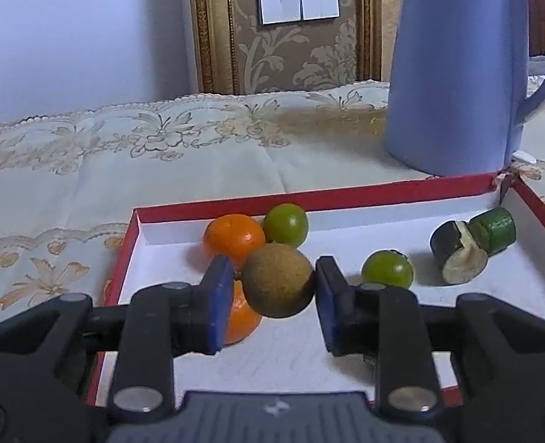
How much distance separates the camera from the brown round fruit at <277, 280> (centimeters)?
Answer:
13.8 cm
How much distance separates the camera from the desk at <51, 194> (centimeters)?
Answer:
44.4 cm
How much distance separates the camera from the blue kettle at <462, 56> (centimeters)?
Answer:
38.2 cm
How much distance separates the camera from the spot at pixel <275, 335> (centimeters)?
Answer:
29.1 cm
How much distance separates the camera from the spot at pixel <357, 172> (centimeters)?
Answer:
46.3 cm
